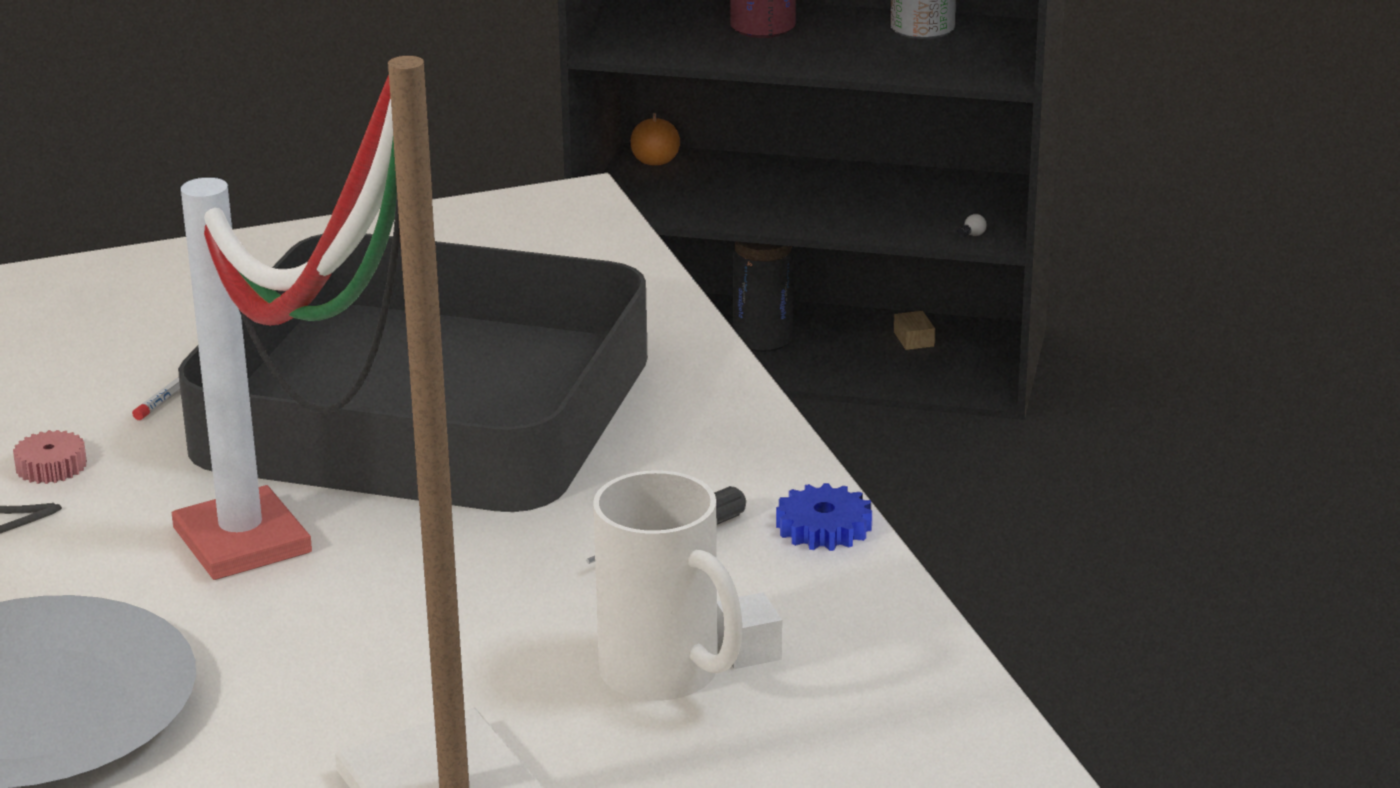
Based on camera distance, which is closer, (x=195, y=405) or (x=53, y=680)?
(x=53, y=680)

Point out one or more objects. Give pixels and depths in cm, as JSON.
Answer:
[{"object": "gear", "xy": [49, 456], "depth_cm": 171.8}]

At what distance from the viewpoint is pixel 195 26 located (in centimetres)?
430.1

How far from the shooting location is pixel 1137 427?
3.122 metres

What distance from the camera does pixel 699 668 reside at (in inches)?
59.10

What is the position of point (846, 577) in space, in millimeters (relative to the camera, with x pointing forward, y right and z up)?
(1610, 88, -110)

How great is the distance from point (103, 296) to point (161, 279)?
46 mm

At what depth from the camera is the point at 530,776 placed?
1414 millimetres

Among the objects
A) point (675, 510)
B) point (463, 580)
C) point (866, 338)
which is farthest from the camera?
point (866, 338)

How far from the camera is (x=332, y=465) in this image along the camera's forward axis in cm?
169.9

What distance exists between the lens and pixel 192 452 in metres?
1.733

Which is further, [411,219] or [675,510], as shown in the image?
[675,510]

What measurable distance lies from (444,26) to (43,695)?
2887 millimetres

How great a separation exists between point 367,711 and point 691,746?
18.4 centimetres

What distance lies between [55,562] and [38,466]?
10.1cm

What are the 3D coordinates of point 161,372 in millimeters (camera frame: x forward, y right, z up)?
(1849, -370, 15)

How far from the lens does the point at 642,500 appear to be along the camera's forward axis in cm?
151.1

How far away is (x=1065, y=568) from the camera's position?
285.5cm
